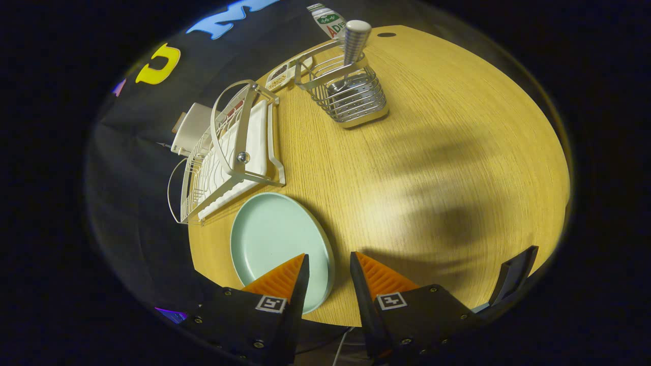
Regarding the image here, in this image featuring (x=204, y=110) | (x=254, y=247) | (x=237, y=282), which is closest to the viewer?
(x=254, y=247)

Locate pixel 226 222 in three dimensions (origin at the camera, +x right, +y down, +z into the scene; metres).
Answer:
(-0.237, 0.087, 0.321)

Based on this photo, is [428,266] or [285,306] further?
[428,266]

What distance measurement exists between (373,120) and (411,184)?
107mm

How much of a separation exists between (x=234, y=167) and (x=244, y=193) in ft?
0.505

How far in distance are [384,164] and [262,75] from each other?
74.6 cm

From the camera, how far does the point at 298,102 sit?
28.3 cm

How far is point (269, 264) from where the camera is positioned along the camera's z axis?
0.216m

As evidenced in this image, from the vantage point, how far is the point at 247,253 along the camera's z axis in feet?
0.809

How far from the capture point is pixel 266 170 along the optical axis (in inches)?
9.57

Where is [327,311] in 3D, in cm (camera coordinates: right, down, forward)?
(-0.4, 17.5, 15.5)

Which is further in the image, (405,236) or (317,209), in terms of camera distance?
(317,209)

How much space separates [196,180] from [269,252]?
479mm

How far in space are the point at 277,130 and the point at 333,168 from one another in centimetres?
16.8

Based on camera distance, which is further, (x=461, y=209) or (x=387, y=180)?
(x=387, y=180)

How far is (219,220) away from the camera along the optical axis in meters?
0.345

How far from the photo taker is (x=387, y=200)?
15.8 centimetres

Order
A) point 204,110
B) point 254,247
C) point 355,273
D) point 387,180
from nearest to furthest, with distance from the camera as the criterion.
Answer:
1. point 355,273
2. point 387,180
3. point 254,247
4. point 204,110

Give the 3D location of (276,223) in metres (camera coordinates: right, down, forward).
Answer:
(-0.075, 0.055, 0.219)

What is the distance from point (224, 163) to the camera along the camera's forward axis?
0.513 feet

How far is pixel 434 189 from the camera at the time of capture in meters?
0.135

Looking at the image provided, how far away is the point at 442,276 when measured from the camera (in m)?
0.107

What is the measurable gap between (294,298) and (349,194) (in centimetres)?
13.2
